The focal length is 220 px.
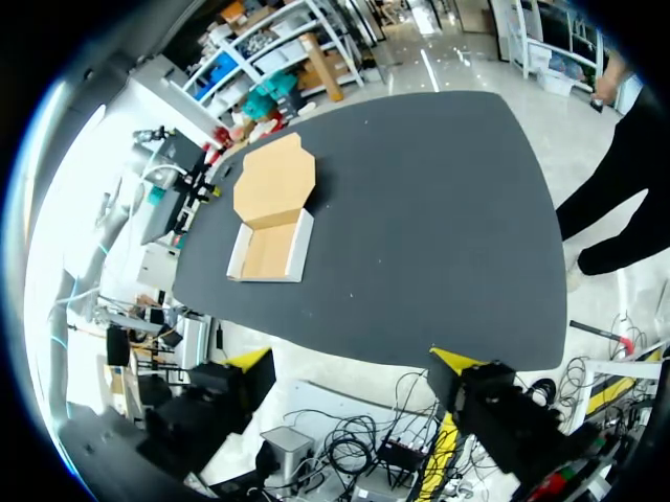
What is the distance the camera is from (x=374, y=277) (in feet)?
1.175

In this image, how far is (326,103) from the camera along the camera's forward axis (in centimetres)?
207.3

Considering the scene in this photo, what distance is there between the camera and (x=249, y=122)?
233.3 cm

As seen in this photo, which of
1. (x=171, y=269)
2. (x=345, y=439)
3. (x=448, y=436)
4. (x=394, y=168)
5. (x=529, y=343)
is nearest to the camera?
(x=529, y=343)

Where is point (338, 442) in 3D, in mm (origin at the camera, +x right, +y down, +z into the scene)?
(-60, 863, 835)

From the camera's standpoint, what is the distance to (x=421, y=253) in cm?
33.8

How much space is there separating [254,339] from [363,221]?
1.363 m

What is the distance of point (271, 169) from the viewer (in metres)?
0.441

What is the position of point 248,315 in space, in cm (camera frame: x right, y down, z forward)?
(-23.2, 10.5, 45.2)

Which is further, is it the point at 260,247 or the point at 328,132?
the point at 328,132

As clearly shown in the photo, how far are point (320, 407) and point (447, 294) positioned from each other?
100.0 centimetres

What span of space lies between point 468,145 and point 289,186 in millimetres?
391

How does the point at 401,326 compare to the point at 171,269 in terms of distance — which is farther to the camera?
the point at 171,269

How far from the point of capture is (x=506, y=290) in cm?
26.5

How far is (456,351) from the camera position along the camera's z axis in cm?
27.1

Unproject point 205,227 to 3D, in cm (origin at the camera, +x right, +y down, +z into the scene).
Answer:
(-55.0, -15.8, 69.0)

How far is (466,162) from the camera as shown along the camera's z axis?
350 mm

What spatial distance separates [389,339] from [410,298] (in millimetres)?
70

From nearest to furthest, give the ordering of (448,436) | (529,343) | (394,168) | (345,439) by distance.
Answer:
(529,343) < (394,168) < (448,436) < (345,439)

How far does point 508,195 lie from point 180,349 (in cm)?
215.1

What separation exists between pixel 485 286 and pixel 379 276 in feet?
0.558

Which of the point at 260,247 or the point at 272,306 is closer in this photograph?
the point at 272,306

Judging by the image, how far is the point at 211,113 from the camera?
225.0cm
